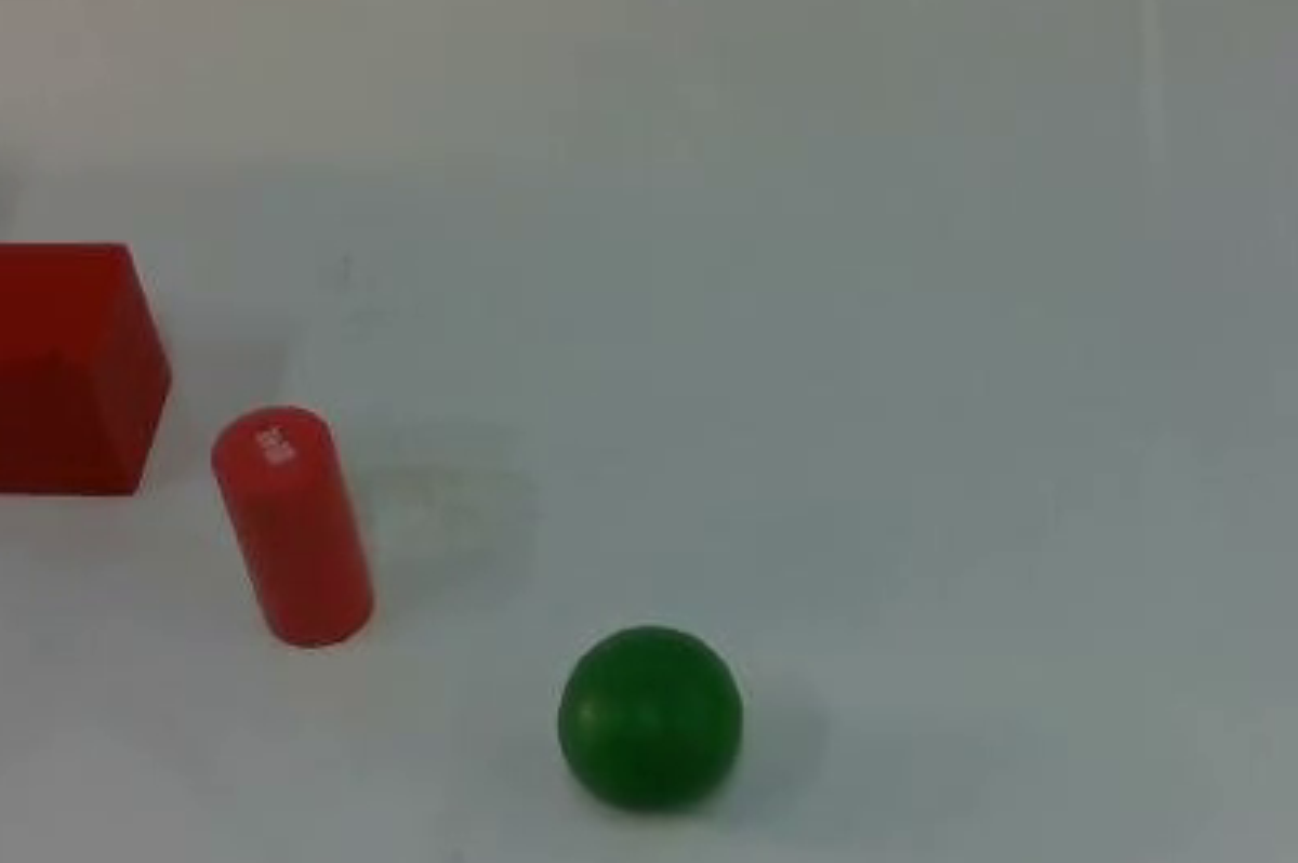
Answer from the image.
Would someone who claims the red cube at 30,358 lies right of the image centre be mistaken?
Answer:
Yes.
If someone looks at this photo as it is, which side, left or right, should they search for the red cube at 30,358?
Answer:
Left.
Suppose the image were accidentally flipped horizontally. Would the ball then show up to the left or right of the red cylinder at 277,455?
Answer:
Left.
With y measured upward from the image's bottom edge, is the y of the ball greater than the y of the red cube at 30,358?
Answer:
No.
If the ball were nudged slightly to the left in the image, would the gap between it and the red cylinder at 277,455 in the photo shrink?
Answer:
Yes.
